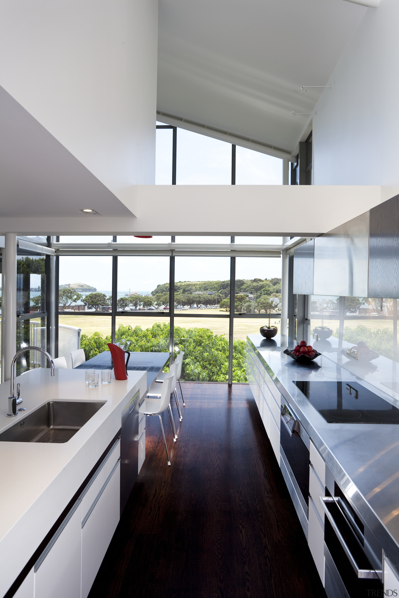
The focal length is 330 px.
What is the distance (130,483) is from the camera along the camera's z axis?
2.46m

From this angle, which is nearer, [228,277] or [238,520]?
[238,520]

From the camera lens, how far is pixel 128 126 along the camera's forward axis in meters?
2.71

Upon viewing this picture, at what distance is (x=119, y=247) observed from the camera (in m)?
5.61

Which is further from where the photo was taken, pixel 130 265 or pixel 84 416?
pixel 130 265

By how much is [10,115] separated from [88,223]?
204 centimetres

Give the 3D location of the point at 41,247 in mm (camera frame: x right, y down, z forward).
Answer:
(-2579, -840, 5402)

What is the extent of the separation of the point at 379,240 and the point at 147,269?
14.4 ft

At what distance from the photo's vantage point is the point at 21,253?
4977mm

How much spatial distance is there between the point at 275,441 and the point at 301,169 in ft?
12.9

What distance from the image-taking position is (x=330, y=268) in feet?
8.53

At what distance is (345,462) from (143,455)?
1.99 m

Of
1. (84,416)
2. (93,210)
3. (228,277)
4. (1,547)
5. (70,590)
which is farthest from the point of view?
(228,277)

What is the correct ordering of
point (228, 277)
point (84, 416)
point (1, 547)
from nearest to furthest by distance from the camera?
point (1, 547) → point (84, 416) → point (228, 277)

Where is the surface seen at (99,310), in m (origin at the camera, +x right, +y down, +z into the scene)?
(-1.78, 0.20, 5.87)

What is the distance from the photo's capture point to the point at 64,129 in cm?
154

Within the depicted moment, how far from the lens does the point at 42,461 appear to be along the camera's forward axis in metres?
1.39

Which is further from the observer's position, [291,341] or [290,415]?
[291,341]

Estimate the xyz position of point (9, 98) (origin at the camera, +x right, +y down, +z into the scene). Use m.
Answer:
(-0.66, -0.69, 1.15)

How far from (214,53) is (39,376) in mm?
4007

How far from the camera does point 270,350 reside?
4.17 meters

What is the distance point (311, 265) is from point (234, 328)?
109 inches

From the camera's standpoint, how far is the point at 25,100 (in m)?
1.21
